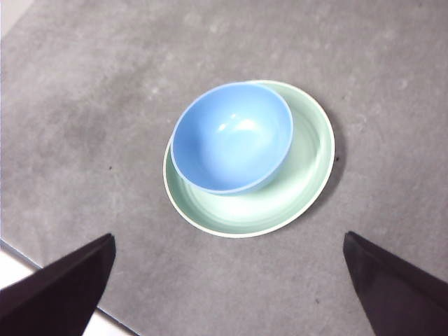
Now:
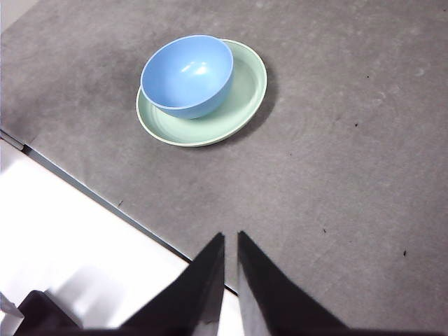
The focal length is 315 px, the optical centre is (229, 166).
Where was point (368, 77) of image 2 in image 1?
[343, 98]
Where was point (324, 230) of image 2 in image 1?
[317, 301]
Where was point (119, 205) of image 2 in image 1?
hidden
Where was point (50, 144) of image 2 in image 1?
[5, 223]
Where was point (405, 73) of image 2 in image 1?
[385, 88]
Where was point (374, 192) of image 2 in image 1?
hidden
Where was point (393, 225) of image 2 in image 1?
hidden
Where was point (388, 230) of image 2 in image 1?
hidden
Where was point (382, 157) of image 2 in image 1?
[373, 197]
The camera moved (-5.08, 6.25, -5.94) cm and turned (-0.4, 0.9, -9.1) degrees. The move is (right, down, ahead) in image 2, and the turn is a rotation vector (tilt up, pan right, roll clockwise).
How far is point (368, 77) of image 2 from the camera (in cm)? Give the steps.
Same point in image 1: (343, 98)
Lens distortion: small
Corrected for the turn = (343, 98) rotated by (0.4, -0.9, 9.1) degrees = (347, 115)
Shift in y = 115 - 77 = 38 px
Pixels from centre = 115 - 166 = -51 px
Depth = (focal length * move down - pixels from centre * move ahead) / shift = (315 * 6.25 - (-51) * (-5.94)) / 38 = (1968.75 - 302.94) / 38 = 1665.81 / 38 = 43.8 cm
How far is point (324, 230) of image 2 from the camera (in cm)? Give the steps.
Same point in image 1: (317, 301)
Lens distortion: small
Corrected for the turn = (317, 301) rotated by (0.4, -0.9, 9.1) degrees = (289, 310)
Shift in y = 310 - 230 = 80 px
Pixels from centre = 310 - 166 = 144 px
Depth = (focal length * move down - pixels from centre * move ahead) / shift = (315 * 6.25 - 144 * (-5.94)) / 80 = (1968.75 - (-855.36)) / 80 = 2824.11 / 80 = 35.3 cm
